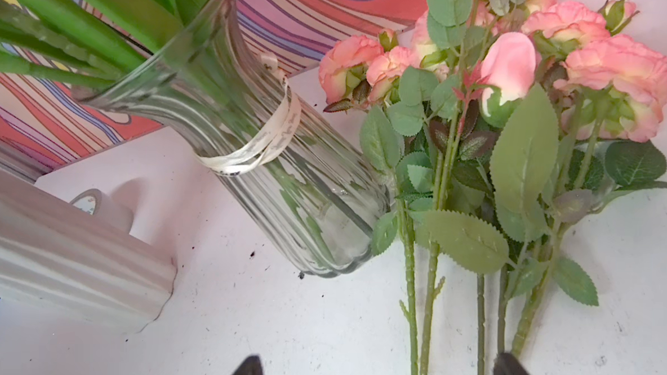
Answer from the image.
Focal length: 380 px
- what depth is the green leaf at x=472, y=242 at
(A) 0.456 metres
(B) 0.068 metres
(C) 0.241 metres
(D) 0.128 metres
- C
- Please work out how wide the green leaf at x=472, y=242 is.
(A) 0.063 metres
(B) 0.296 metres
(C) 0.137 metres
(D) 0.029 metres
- D
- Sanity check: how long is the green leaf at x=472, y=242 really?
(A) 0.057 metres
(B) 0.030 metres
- A
